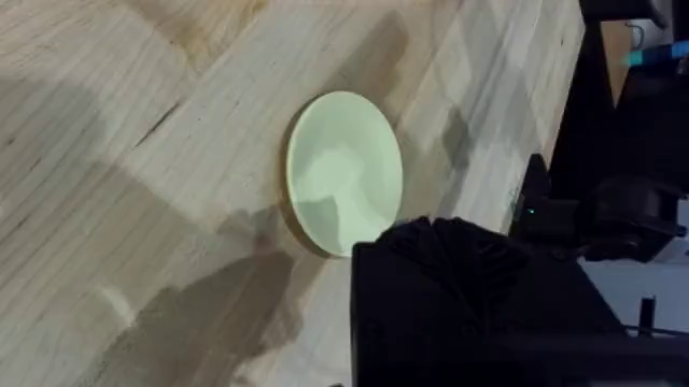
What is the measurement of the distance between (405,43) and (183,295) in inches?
10.43

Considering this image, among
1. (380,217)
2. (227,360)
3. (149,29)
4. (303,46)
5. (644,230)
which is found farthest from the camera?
(644,230)

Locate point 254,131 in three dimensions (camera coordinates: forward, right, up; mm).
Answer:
(228, -50, 38)

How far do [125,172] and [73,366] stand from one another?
0.084 metres

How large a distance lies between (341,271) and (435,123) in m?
0.176

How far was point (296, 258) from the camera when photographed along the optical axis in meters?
0.248

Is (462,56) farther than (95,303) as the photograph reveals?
Yes

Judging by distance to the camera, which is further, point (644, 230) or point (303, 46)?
point (644, 230)

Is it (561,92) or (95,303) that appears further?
(561,92)

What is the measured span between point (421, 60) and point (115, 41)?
0.254 metres

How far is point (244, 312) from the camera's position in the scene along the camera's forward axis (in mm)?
221

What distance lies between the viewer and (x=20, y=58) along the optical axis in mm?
153

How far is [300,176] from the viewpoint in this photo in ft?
0.809

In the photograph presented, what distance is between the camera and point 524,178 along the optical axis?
0.527 metres

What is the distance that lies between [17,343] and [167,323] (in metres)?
0.057

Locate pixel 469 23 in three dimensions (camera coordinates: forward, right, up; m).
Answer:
(0.421, 0.138, 0.187)

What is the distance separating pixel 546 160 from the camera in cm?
59.6

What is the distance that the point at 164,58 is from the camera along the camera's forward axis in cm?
19.2

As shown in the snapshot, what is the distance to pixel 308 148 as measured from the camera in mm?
251

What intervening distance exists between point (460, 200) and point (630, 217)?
16.7cm

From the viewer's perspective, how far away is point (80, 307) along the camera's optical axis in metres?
0.165

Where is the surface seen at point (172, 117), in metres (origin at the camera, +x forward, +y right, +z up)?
(0.194, -0.084, 0.040)

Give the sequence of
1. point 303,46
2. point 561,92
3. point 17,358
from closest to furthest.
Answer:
point 17,358
point 303,46
point 561,92
